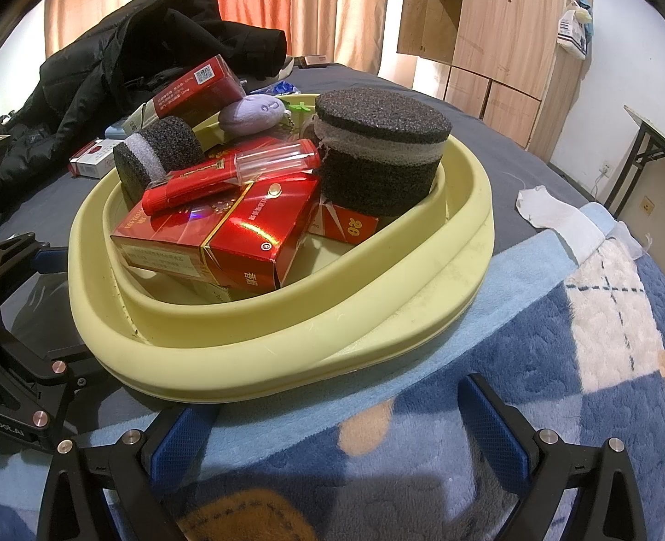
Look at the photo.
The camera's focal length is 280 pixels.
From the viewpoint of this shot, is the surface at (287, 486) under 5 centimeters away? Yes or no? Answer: no
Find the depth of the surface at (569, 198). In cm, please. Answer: around 22.9 centimeters
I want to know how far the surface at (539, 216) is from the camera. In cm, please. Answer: around 18.3 centimeters
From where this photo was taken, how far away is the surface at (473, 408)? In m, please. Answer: around 0.088 meters
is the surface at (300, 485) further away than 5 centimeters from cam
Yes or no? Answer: yes
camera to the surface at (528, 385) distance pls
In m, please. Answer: around 0.102 meters
